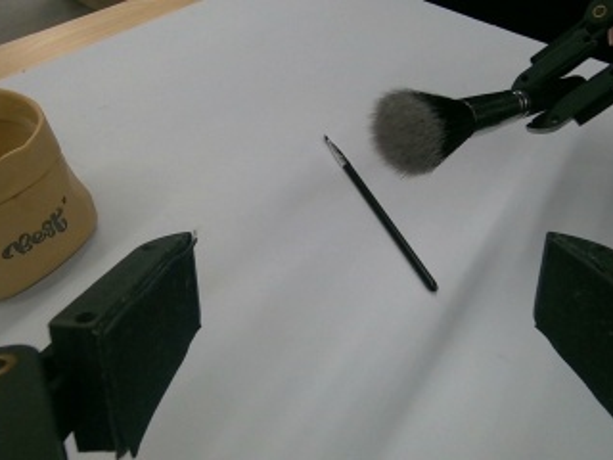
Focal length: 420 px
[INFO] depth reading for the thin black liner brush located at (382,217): 0.273m.
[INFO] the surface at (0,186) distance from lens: 0.190m.
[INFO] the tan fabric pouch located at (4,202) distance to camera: 0.195m.
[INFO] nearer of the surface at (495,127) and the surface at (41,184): The surface at (495,127).
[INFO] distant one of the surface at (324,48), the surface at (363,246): The surface at (324,48).
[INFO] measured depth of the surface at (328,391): 0.204m.
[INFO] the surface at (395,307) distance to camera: 0.235m.
